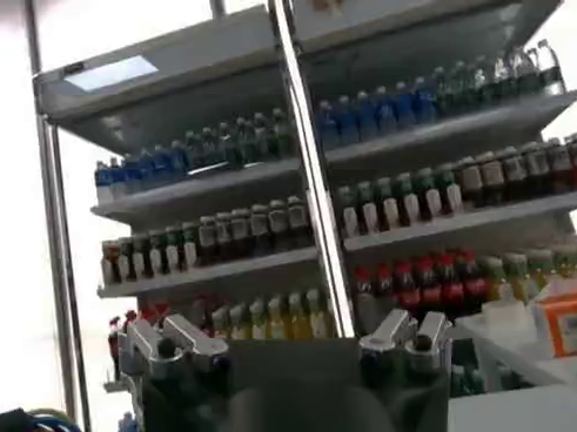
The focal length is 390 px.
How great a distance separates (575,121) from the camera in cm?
172.2

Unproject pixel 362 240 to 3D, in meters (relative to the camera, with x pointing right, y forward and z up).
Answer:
(0.255, 1.363, -0.084)

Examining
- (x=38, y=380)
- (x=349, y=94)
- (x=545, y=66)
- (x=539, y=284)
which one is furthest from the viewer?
(x=38, y=380)

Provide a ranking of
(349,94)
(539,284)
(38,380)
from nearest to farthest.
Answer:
(539,284) < (349,94) < (38,380)

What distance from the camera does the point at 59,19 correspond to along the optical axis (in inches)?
97.59

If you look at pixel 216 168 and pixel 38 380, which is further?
pixel 38 380

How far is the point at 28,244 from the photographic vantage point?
2.299 m

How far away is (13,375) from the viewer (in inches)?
86.99

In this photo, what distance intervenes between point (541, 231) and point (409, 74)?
2.754ft

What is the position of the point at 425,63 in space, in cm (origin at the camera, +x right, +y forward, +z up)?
(56.2, 162.6, 62.3)

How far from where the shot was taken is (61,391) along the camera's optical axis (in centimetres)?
213.0

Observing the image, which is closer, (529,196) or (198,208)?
(529,196)

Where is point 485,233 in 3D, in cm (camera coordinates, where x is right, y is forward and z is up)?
(81.1, 163.0, -7.1)

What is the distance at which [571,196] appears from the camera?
1.328 metres

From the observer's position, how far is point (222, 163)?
1569mm

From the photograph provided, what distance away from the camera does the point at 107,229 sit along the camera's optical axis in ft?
7.229

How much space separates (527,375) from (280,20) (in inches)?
48.58

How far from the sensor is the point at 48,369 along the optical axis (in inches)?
85.32

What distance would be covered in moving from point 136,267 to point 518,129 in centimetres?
156.7

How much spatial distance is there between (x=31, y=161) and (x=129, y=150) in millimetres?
960

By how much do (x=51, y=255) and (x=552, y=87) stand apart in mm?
2560

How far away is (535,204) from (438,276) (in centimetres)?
40.1

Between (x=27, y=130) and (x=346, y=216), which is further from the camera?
(x=27, y=130)
